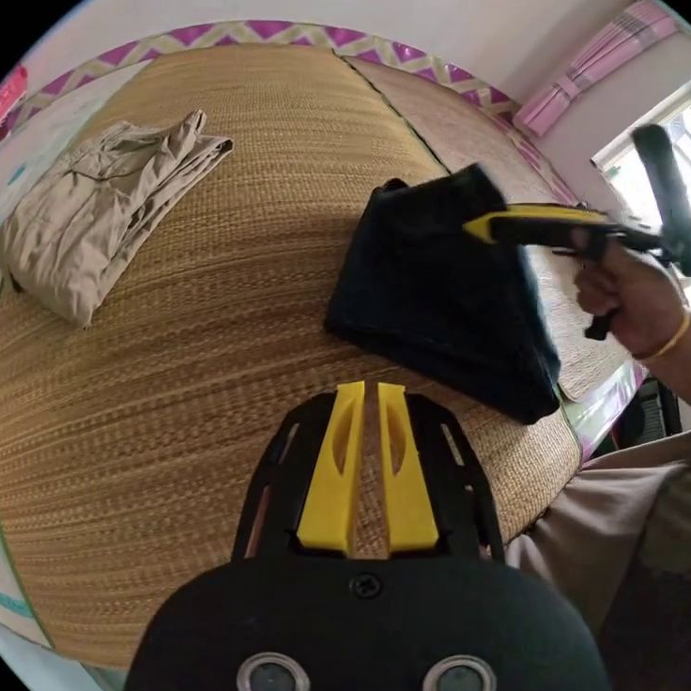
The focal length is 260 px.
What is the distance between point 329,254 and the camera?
37.5cm

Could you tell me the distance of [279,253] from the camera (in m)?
0.355

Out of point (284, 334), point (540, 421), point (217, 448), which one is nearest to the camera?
point (217, 448)

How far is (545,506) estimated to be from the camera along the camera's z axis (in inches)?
12.25

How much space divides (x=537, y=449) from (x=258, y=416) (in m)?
0.441

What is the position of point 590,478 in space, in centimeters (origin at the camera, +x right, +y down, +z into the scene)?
(46.4, 23.8, 32.0)

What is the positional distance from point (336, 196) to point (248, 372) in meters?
0.335

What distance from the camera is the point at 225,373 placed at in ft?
0.921

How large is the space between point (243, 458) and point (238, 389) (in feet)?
0.246

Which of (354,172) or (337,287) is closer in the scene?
(337,287)

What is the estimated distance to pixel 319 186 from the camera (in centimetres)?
43.1

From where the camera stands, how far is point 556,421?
1.305 feet

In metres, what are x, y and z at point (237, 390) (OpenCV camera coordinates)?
(-0.120, 0.046, 0.277)

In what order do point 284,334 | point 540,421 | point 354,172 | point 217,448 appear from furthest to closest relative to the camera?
point 354,172, point 540,421, point 284,334, point 217,448

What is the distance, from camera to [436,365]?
336mm

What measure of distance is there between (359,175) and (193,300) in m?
0.390

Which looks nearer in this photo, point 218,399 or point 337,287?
point 218,399

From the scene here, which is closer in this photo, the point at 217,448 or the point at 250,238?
the point at 217,448

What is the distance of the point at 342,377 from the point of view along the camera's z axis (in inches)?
12.32

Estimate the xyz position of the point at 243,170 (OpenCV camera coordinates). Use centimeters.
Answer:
(-18.5, -31.4, 40.3)

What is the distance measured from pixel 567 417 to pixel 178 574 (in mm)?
703

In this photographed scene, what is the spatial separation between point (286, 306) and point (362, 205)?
24.5cm

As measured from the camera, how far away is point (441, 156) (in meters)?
0.655
